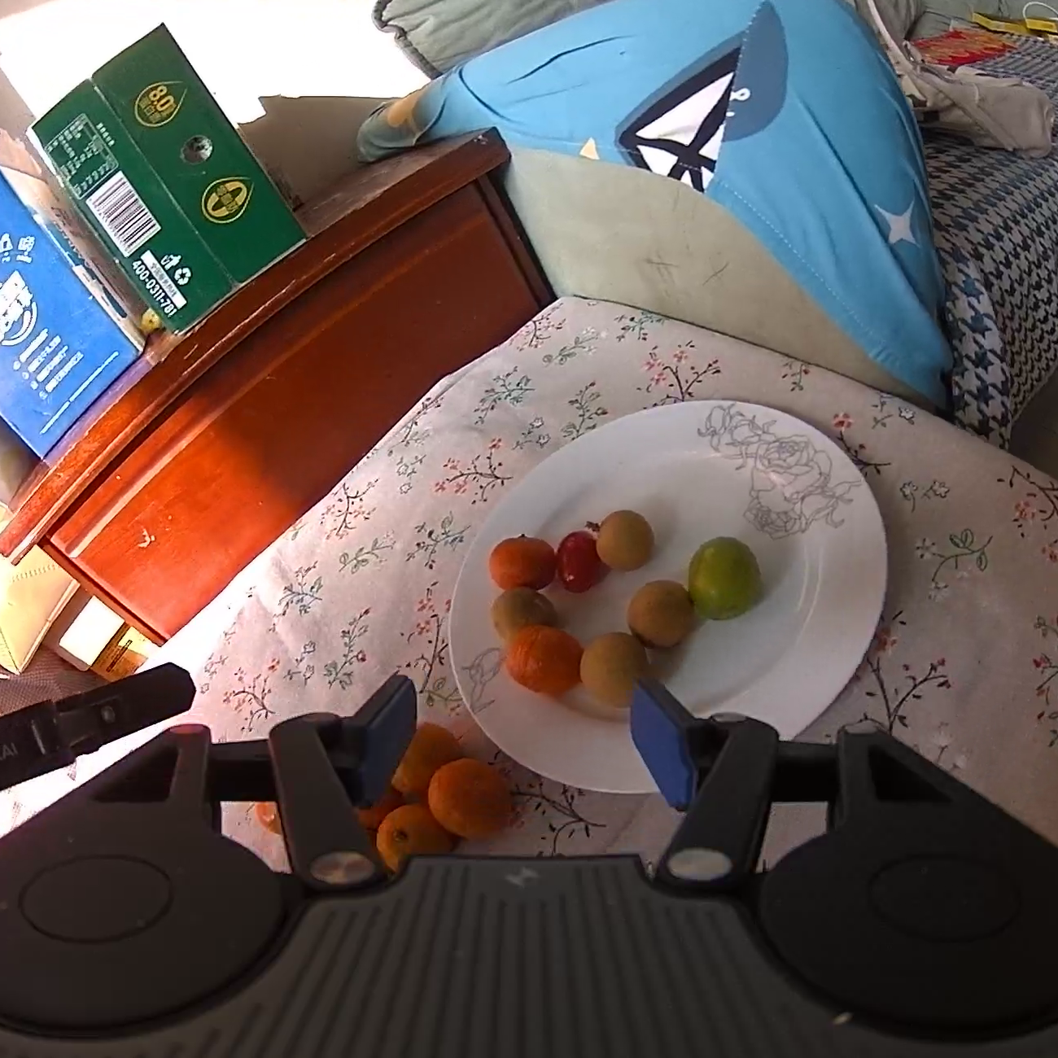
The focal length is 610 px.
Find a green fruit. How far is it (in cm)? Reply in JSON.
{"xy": [724, 582], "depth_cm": 22.2}
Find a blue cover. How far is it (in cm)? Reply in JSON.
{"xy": [774, 108], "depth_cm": 19.4}
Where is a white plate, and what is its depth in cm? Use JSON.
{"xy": [706, 468], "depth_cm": 29.2}
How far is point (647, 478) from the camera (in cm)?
30.8
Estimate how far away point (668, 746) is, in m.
0.098
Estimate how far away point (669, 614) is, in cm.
23.0
